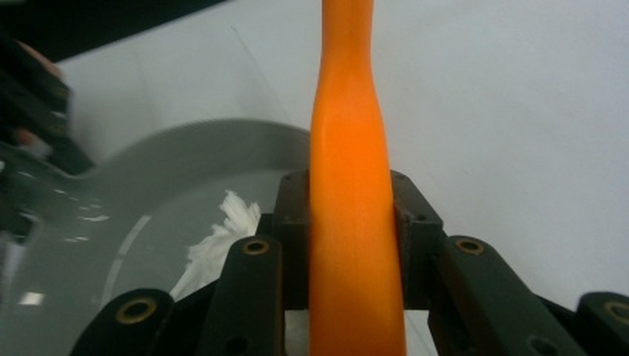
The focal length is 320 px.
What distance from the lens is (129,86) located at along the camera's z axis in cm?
26.6

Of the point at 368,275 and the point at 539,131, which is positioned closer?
the point at 368,275

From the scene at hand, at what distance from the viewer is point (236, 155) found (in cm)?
21.1

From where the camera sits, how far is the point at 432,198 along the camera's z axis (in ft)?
0.575

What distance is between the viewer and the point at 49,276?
174 millimetres

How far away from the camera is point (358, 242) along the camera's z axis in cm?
7.9

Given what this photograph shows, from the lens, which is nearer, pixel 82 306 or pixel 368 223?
pixel 368 223

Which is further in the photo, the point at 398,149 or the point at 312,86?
the point at 312,86

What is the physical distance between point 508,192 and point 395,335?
13.5 cm

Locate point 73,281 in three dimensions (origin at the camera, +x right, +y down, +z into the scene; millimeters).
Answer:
(-133, 57, 176)

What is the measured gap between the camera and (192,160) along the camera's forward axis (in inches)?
8.39

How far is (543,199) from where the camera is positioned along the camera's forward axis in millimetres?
166

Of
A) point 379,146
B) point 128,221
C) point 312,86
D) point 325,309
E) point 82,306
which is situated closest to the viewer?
point 325,309

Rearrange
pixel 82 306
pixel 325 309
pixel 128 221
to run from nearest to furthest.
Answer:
pixel 325 309 < pixel 82 306 < pixel 128 221

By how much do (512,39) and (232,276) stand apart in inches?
10.33

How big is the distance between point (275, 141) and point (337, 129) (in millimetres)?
121

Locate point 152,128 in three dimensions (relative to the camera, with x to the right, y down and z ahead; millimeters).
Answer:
(-119, -36, 236)

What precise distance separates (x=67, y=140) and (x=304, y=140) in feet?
0.468

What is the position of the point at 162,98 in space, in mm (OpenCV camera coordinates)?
(-119, -62, 252)

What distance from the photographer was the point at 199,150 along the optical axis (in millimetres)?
217

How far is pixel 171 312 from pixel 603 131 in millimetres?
233

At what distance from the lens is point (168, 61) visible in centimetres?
27.7

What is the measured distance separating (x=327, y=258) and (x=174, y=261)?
0.425ft
